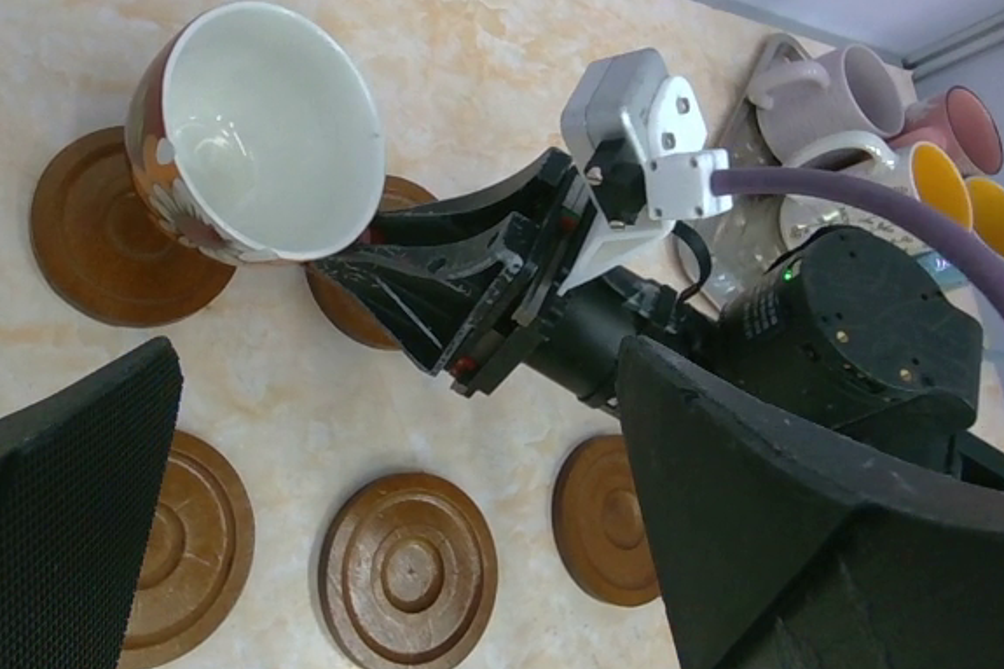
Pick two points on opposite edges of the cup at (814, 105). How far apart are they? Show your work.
True size ≈ 12.6 cm
Edge pixels: (758, 121), (895, 84)
Apparent size = sqrt((895 - 758)^2 + (121 - 84)^2) = 142 px
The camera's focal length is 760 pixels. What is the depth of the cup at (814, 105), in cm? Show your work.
Distance = focal length * true size / apparent size = 760 * 12.6 / 142 = 67.4 cm
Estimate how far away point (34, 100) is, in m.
0.397
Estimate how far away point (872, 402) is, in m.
0.230
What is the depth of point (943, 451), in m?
0.244
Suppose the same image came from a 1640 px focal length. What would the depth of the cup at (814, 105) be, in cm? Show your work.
Distance = focal length * true size / apparent size = 1640 * 12.6 / 142 = 145.5 cm
